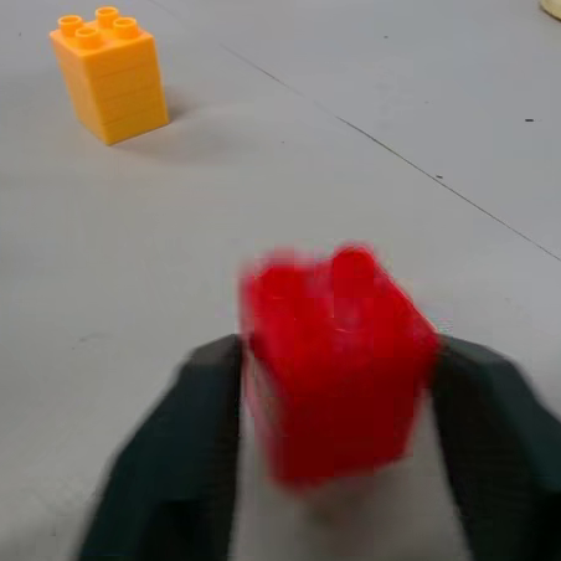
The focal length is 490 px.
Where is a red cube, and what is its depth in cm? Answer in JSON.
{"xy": [341, 350], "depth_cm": 8.6}
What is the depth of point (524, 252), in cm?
16.2
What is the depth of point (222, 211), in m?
0.176
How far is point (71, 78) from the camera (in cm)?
19.8
